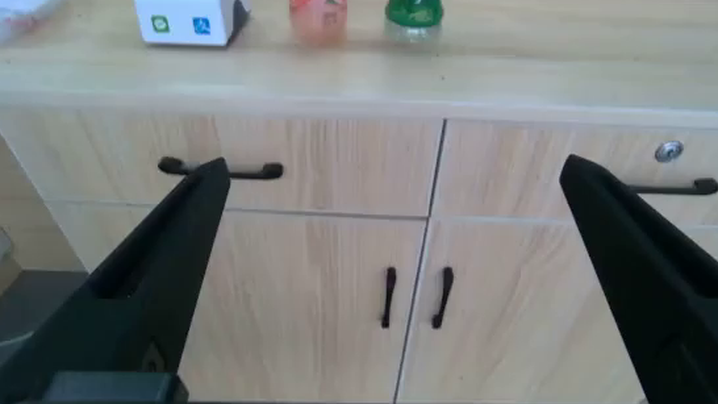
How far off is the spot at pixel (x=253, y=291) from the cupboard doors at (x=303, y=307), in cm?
~8.5cm

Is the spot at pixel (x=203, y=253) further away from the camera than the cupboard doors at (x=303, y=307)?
no

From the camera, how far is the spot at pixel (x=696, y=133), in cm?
Depth: 44.9cm.

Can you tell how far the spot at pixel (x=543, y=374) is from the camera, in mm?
I'd say 884mm.

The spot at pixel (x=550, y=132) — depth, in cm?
It's about 44.3cm away.

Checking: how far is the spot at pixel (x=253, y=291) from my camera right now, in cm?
The spot at pixel (x=253, y=291) sits about 66.6cm away.

